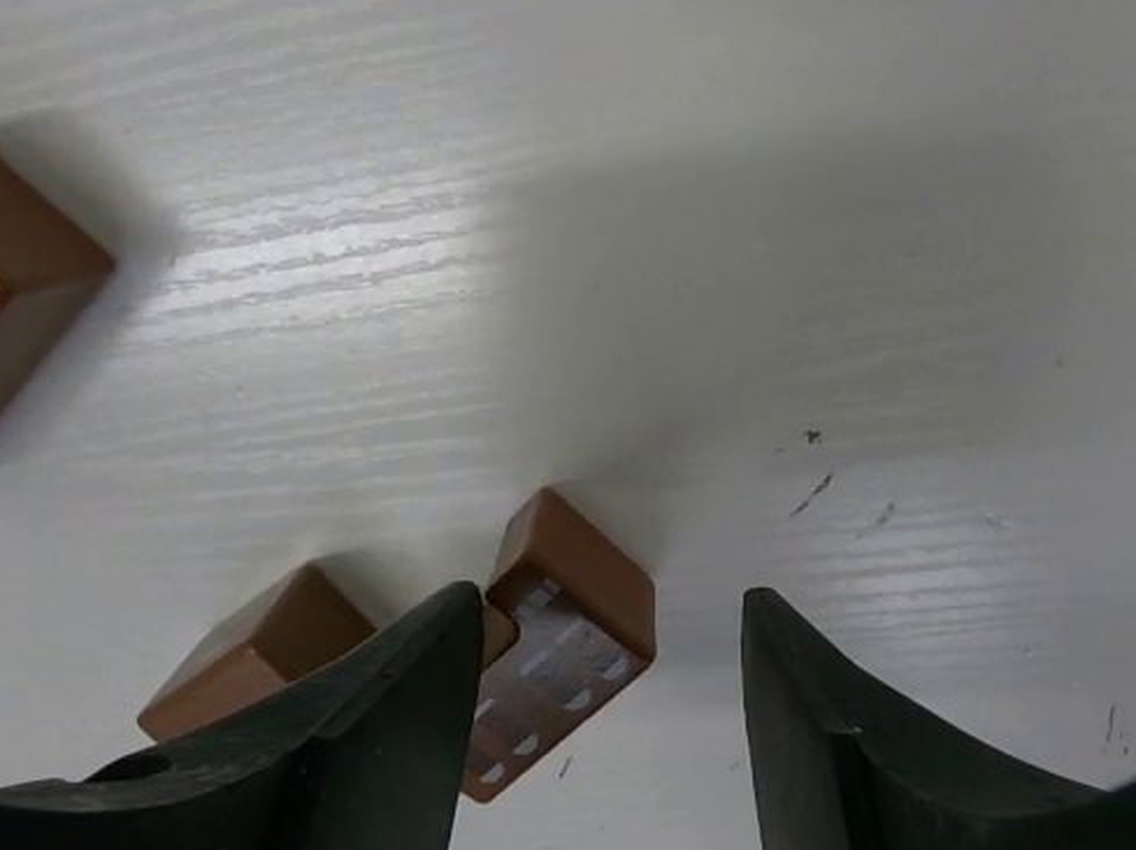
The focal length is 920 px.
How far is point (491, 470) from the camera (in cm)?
17.0
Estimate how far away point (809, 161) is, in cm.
14.8
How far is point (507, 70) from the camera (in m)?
0.144
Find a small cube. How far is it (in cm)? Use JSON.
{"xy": [300, 623], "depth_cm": 16.4}
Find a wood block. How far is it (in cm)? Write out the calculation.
Position in the image: (579, 600)
Edge pixels: (514, 645), (650, 662)
Span in pixels = sqrt((650 - 514)**2 + (662 - 645)**2) = 137 px
Physical span ~ 2.3 cm
Depth = focal length * physical span / span in pixels = 920 * 2.3 / 137 = 15.4 cm
